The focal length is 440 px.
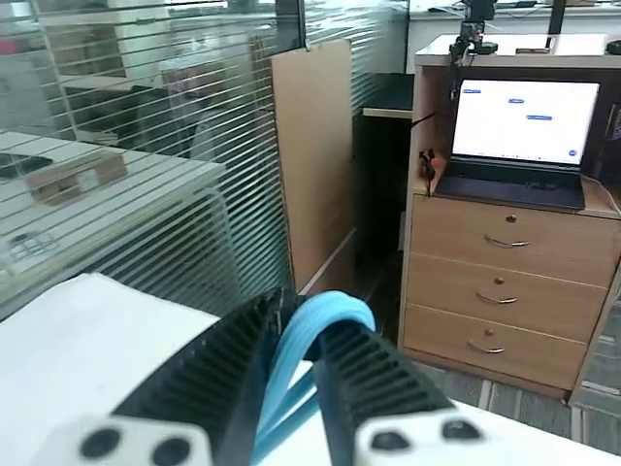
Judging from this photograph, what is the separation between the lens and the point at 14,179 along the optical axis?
67.0 cm

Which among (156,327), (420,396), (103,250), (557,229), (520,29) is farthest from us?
(520,29)

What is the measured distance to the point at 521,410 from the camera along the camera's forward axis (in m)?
1.388

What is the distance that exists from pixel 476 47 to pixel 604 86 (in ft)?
1.387

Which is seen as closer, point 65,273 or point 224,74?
point 65,273

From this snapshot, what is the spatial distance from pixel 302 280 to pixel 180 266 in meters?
0.572

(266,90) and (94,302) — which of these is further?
(266,90)

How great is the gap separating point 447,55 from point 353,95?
618 millimetres

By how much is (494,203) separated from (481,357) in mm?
565

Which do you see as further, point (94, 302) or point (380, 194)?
point (380, 194)

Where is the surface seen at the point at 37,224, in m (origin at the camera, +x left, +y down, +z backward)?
(0.462, -0.014, -0.716)

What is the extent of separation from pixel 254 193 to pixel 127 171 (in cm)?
41.8

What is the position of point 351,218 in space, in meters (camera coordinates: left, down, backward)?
(-0.133, -0.061, -1.839)

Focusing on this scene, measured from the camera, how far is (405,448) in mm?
74

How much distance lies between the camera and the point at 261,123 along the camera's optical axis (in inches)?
47.43

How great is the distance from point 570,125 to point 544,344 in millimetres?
656

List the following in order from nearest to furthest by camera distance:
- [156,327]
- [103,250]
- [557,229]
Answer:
1. [156,327]
2. [103,250]
3. [557,229]

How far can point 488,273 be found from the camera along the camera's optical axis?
1325 millimetres

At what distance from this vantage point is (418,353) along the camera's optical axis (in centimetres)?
158.5

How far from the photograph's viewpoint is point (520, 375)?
1.439 metres

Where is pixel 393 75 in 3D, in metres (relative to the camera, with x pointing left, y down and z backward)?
(-0.345, -0.744, -2.063)

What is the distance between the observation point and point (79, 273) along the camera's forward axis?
791 mm

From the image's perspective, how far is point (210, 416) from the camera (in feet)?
0.272
